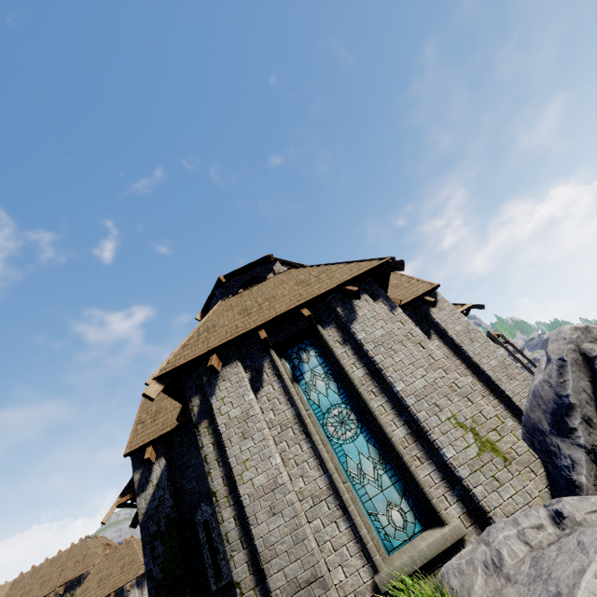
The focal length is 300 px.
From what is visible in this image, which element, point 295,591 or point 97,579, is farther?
point 97,579

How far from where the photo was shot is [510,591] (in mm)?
3680

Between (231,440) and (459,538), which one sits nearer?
(459,538)

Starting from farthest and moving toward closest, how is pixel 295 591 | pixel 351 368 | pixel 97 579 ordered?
pixel 97 579, pixel 351 368, pixel 295 591

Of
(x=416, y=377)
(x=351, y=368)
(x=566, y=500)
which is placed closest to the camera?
(x=566, y=500)

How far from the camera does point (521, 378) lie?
914cm

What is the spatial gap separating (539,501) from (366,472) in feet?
9.61

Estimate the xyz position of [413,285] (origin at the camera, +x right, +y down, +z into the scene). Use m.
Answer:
(4.57, -0.50, 11.84)

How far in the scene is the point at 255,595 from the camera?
5117mm

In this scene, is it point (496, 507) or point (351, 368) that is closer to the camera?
point (496, 507)

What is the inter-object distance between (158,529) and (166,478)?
3.95ft

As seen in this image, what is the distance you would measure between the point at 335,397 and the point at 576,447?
4390 millimetres

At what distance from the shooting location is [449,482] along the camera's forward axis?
5.64m

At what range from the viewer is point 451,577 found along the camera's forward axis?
4488 mm

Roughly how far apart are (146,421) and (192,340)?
4.26 metres

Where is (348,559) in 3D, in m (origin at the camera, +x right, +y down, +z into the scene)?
(0.87, 4.56, 5.22)

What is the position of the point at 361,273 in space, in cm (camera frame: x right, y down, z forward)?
(173, -68, 820)

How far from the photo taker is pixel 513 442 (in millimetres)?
5848

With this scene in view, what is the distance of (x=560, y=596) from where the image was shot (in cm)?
292

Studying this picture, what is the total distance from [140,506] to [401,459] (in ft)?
25.2

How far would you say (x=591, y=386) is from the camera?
5.68 meters

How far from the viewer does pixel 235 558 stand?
5445 mm

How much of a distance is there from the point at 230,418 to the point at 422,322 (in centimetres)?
761
